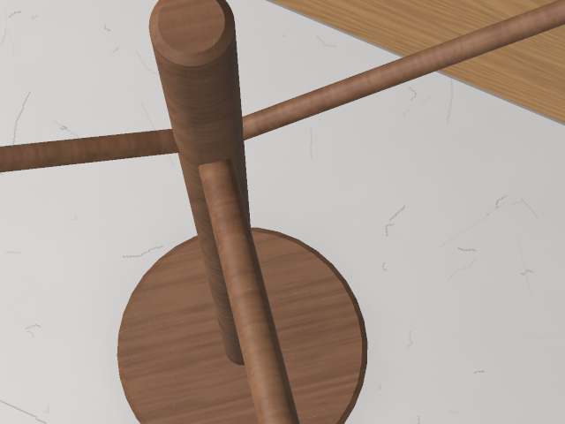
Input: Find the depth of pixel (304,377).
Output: 712 millimeters
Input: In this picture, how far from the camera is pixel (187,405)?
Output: 708 millimeters
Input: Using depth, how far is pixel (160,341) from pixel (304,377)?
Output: 74 millimeters
